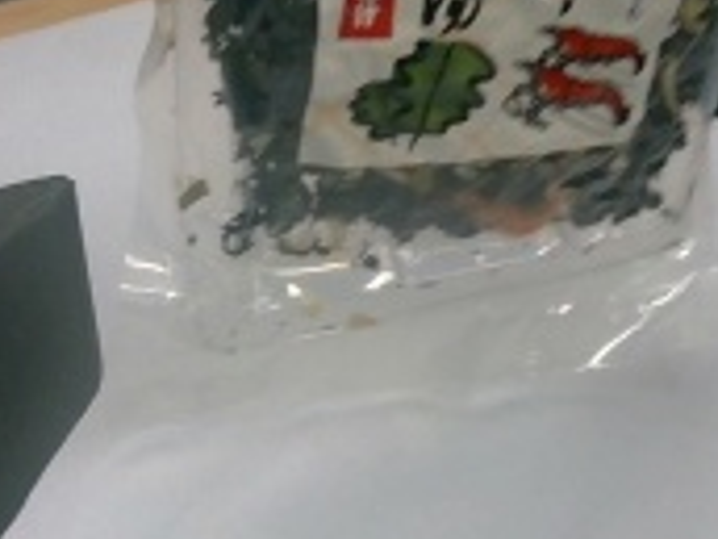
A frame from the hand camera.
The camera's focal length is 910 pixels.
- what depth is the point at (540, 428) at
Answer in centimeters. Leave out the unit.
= 28.0
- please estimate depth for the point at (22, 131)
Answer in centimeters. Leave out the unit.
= 38.6
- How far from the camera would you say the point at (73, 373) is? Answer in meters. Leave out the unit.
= 0.092
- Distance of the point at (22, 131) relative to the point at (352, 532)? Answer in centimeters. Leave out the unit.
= 23.4
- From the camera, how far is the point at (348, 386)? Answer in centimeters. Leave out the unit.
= 28.6
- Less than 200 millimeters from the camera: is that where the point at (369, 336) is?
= no
